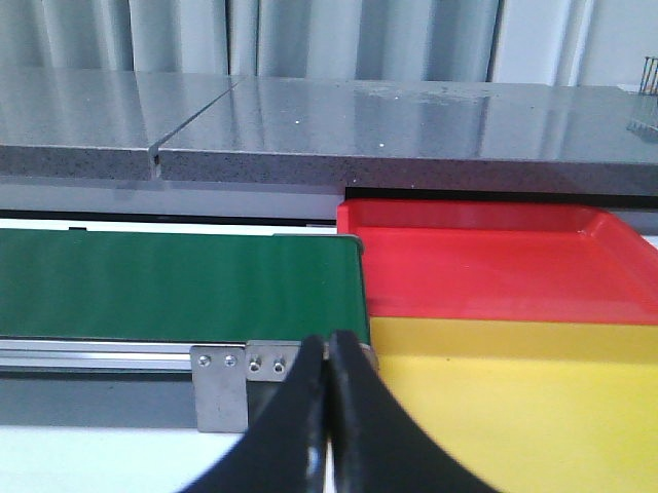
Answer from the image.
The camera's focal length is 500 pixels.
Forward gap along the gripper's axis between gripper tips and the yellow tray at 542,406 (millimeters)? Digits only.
195
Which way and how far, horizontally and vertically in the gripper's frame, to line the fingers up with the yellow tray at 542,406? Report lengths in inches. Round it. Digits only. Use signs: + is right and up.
+6, -7
